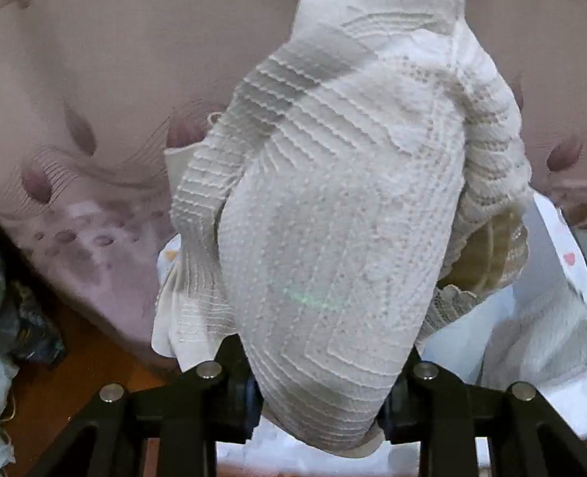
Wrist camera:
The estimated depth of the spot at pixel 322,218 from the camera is 6cm.
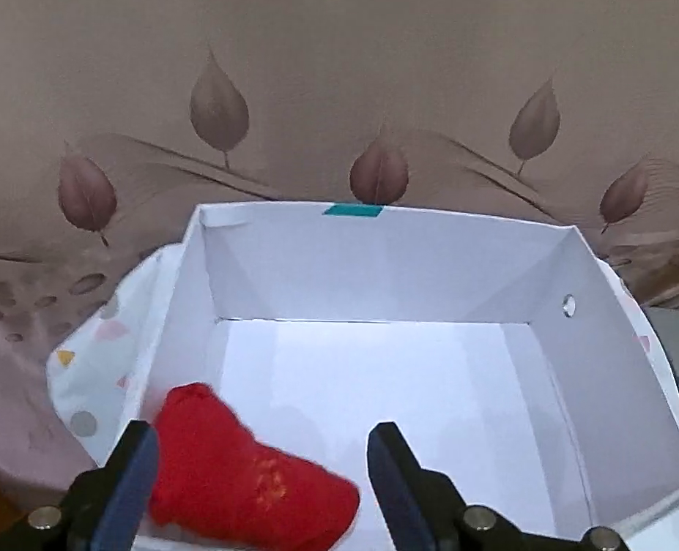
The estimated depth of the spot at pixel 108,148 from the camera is 37cm.
